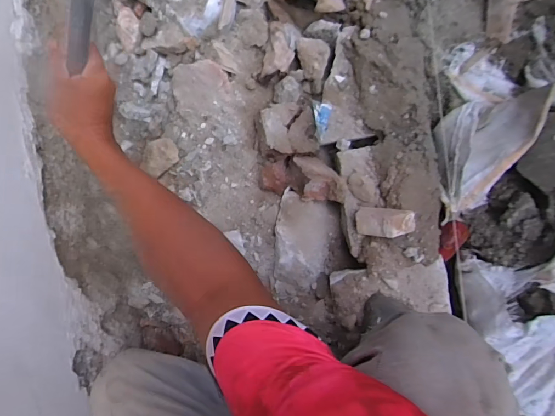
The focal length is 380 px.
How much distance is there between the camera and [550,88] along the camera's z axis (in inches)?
23.08

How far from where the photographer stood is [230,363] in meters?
0.289

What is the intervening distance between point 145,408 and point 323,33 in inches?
25.36

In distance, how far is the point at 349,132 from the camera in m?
0.671

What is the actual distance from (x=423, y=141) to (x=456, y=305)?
283 millimetres

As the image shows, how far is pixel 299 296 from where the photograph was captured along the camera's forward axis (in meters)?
0.689

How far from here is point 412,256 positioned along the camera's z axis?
0.617 meters

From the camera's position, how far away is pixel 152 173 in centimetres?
70.3

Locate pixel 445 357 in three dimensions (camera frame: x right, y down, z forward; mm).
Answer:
(119, 106, 263)

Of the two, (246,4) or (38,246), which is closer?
(38,246)

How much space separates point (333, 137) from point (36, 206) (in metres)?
0.478

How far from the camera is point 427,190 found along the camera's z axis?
61.2 cm

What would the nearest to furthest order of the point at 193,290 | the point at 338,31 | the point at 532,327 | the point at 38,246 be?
1. the point at 193,290
2. the point at 38,246
3. the point at 532,327
4. the point at 338,31

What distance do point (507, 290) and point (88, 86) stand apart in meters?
0.680

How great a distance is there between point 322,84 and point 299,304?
0.403 m

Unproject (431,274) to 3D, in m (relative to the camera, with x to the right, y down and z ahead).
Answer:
(0.258, 0.112, 0.624)

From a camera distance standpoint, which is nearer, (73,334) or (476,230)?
(73,334)

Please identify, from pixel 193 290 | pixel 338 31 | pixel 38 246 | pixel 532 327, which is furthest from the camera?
pixel 338 31

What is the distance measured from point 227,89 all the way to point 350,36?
23.1 centimetres

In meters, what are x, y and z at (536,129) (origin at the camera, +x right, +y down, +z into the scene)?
(0.404, -0.122, 0.583)

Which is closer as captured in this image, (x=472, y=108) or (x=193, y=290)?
(x=193, y=290)

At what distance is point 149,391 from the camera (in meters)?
0.514

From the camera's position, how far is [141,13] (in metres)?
0.711
